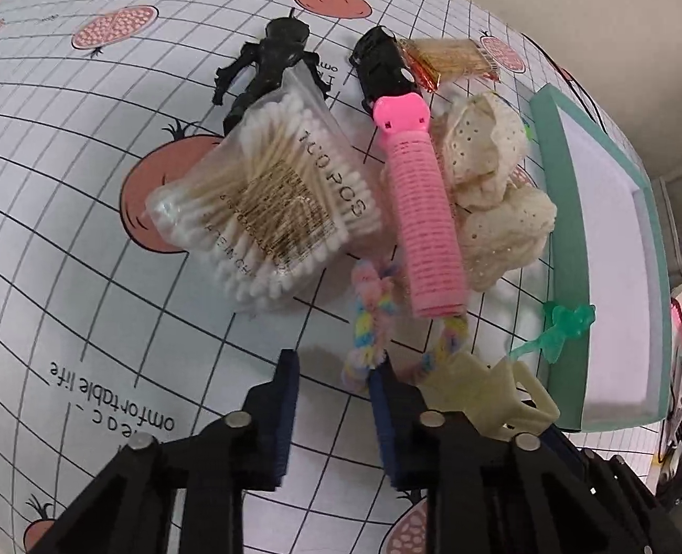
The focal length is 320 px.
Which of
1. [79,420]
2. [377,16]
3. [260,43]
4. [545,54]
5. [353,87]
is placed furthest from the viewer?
[545,54]

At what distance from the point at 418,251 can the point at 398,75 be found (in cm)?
10.3

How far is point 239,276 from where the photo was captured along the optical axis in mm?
106

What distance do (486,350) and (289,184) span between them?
130 mm

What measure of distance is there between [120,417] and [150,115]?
5.90 inches

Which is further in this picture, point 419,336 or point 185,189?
point 419,336

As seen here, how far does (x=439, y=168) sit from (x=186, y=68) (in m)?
0.16

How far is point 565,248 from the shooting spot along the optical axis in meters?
0.18

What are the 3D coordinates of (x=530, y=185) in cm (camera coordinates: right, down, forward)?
(14.3, -6.8, 20.5)

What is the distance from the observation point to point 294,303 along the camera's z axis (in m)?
0.14

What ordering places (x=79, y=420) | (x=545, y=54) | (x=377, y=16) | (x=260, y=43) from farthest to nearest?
(x=545, y=54), (x=377, y=16), (x=260, y=43), (x=79, y=420)

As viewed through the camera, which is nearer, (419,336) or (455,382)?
(455,382)

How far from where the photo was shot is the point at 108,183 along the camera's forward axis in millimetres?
121

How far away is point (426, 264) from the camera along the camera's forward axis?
0.378 ft

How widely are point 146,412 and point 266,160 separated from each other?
11.1 centimetres

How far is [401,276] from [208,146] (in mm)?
111

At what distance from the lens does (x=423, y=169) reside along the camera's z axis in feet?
0.42

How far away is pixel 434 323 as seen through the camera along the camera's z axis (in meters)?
0.15

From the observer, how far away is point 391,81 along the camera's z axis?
151 millimetres

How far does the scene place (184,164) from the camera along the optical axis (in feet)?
0.44

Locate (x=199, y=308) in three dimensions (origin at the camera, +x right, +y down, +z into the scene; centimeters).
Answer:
(-5.8, 1.3, 12.4)

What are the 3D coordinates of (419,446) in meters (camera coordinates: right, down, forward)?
(0.021, 0.044, 0.075)

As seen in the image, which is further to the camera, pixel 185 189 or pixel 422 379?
pixel 422 379
